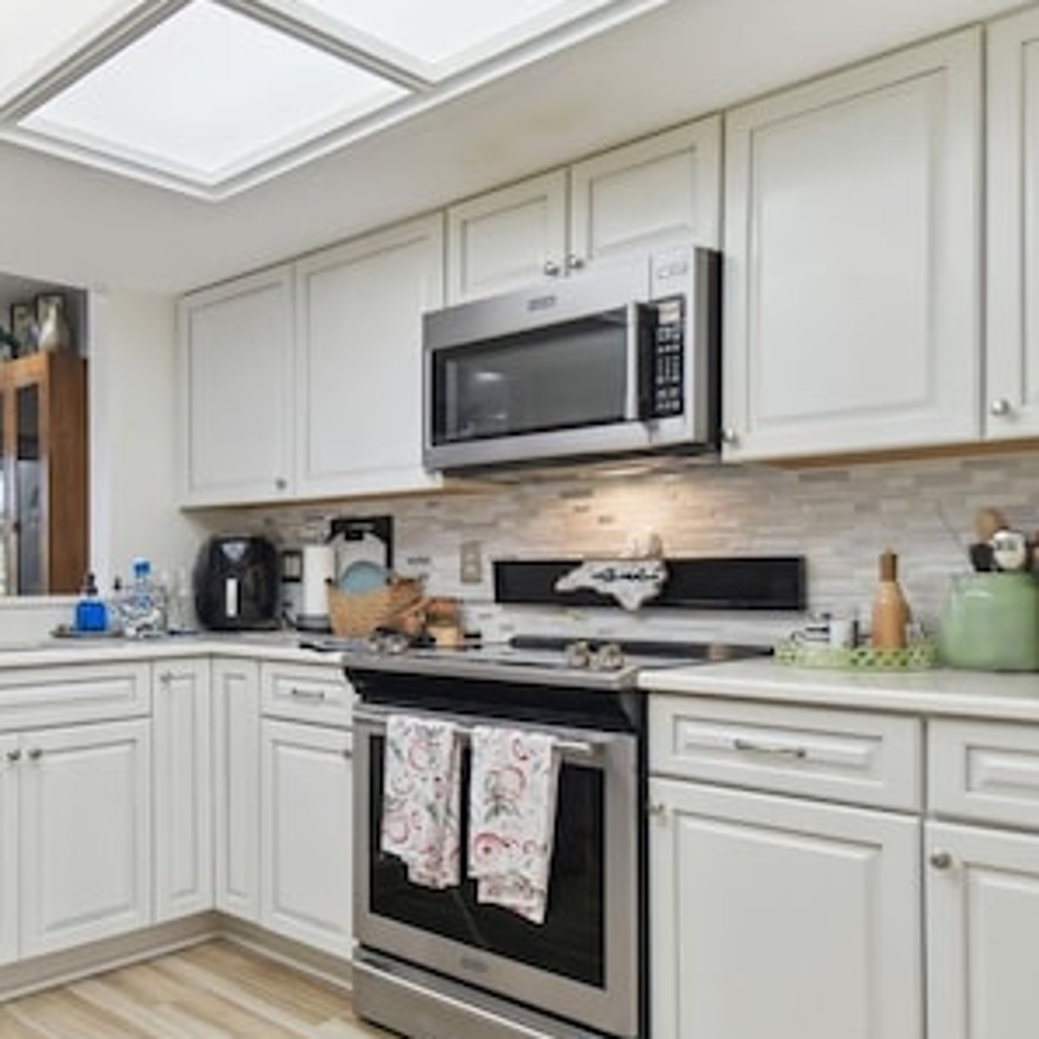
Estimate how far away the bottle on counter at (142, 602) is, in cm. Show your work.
Endpoints: (140, 557), (142, 639)
Physical size ≈ 28.4 cm
Apparent size = √((142 - 140)² + (639 - 557)²) = 82 px
Focal length ≈ 1080 px
Depth = focal length × physical size / apparent size = 1080 × 28.4 / 82 = 374.0 cm
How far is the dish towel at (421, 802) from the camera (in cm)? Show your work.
Endpoints: (423, 716), (421, 886)
Physical size ≈ 38.5 cm
Apparent size = √((423 - 421)² + (886 - 716)²) = 170 px
Depth = focal length × physical size / apparent size = 1080 × 38.5 / 170 = 244.6 cm
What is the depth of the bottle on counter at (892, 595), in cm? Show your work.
Endpoints: (890, 549), (889, 654)
Physical size ≈ 21.6 cm
Apparent size = √((890 - 889)² + (654 - 549)²) = 105 px
Depth = focal length × physical size / apparent size = 1080 × 21.6 / 105 = 222.2 cm
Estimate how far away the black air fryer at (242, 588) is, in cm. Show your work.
Endpoints: (236, 535), (236, 632)
Physical size ≈ 34.3 cm
Apparent size = 632 - 535 = 97 px
Depth = focal length × physical size / apparent size = 1080 × 34.3 / 97 = 381.9 cm
